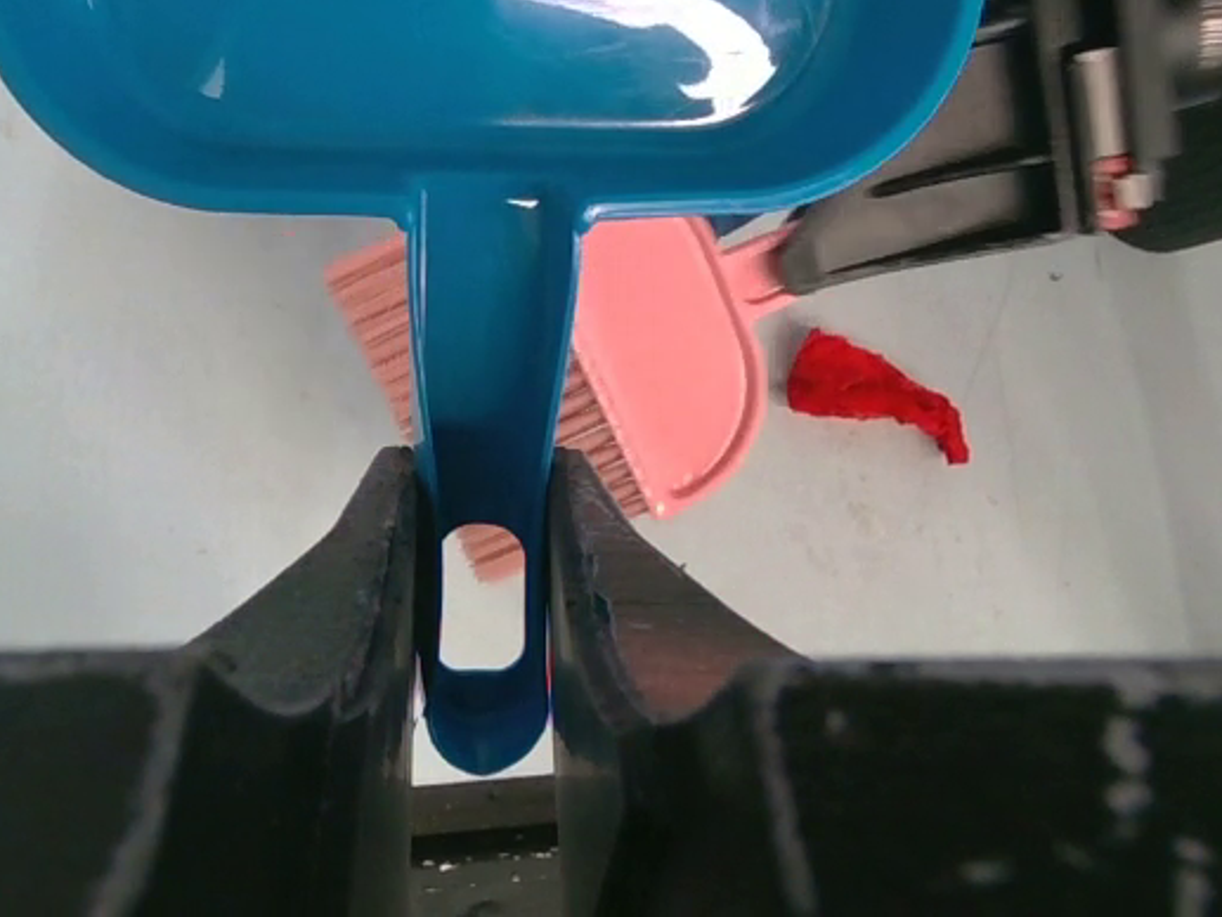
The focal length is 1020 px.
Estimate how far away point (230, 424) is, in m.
0.377
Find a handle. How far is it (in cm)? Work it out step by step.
Position in the image: (492, 256)
Edge pixels: (458, 766), (498, 186)
Apparent size = √((498 − 458)² + (766 − 186)²) = 581 px
Physical size ≈ 7.3 cm
Depth = focal length × physical size / apparent size = 1020 × 7.3 / 581 = 12.8 cm
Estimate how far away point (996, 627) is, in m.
0.511
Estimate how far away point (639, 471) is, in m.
0.317
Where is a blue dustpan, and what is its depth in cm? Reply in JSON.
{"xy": [492, 12], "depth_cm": 12.8}
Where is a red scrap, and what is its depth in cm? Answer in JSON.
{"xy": [847, 384], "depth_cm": 48.6}
